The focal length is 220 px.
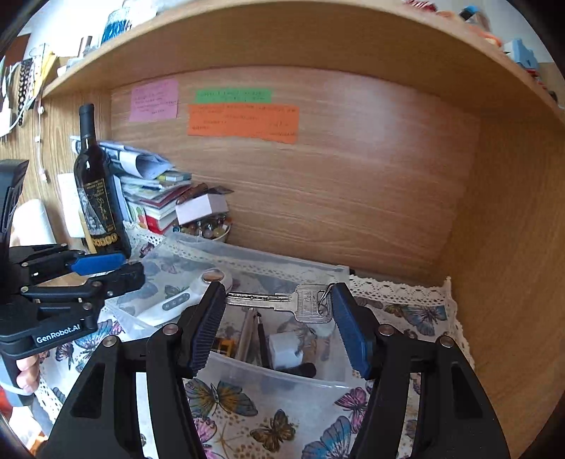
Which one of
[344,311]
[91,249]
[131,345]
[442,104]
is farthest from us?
[91,249]

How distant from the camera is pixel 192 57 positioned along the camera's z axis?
20.7cm

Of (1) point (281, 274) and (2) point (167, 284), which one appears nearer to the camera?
(2) point (167, 284)

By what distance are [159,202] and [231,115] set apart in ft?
0.618

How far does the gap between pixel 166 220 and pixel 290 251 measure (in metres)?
0.238

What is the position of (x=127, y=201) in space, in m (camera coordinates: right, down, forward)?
(-0.259, -0.056, 0.309)

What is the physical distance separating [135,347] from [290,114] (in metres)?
0.343

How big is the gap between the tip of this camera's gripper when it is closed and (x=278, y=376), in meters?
0.074

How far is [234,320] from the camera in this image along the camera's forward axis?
0.264 metres

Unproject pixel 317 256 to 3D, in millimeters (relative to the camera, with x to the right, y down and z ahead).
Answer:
(76, 42, 411)

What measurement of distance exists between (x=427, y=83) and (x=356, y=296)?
33.0 cm

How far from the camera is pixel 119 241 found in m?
0.312

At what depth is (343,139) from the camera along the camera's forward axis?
30.4cm

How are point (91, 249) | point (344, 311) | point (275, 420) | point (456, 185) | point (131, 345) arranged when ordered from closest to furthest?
point (131, 345), point (344, 311), point (275, 420), point (456, 185), point (91, 249)

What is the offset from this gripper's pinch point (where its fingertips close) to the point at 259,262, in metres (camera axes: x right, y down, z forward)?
(-0.029, 0.006, 0.202)

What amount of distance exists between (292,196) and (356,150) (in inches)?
5.30

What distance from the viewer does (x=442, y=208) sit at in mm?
301

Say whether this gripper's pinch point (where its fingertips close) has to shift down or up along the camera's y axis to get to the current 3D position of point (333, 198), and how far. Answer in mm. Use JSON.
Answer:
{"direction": "up", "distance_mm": 96}

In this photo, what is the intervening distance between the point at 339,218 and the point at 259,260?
6.16 inches

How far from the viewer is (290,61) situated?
23.4cm

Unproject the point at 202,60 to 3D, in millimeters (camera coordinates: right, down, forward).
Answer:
(-109, -250, 225)

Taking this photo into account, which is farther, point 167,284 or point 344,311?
point 167,284

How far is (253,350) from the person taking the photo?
0.224m

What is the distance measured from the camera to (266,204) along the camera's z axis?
1.275 ft

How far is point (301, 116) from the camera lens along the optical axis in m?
0.301

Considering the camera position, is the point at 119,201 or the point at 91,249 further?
the point at 91,249

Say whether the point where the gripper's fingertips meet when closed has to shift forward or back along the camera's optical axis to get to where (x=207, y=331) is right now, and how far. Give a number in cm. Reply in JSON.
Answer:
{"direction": "back", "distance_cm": 4.8}
